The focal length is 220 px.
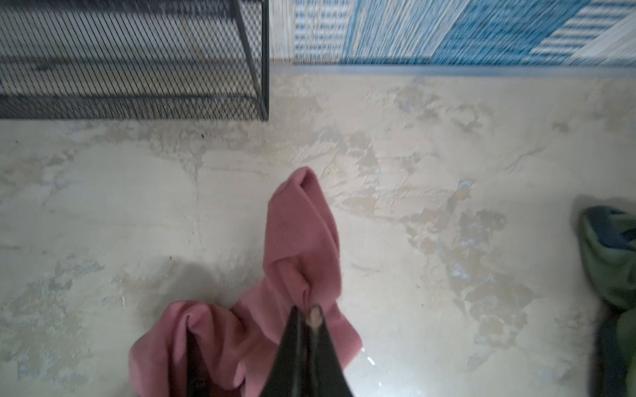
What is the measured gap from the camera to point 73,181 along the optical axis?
10.46 inches

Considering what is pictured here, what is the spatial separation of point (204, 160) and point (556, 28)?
1.550 feet

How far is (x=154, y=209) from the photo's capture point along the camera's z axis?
26.3cm

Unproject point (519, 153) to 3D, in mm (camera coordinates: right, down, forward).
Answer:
(279, -48, 290)

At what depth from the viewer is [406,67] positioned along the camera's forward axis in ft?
1.04

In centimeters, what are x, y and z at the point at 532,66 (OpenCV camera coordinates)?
(33.9, -17.6, 33.2)

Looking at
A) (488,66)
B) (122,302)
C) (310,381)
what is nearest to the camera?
(310,381)

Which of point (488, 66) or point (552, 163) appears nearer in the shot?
point (552, 163)

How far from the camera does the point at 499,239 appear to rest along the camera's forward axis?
27.0 cm

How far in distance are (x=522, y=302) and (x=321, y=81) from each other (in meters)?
0.35

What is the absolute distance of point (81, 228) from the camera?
0.26m

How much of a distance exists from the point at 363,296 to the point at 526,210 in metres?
0.23

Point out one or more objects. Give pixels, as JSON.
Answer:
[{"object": "cloth", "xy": [300, 233]}]

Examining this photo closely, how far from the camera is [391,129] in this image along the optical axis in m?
0.29

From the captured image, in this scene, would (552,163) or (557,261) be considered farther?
(552,163)

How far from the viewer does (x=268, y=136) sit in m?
0.28

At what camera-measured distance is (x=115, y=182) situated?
267 mm

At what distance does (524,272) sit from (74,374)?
1.672 ft
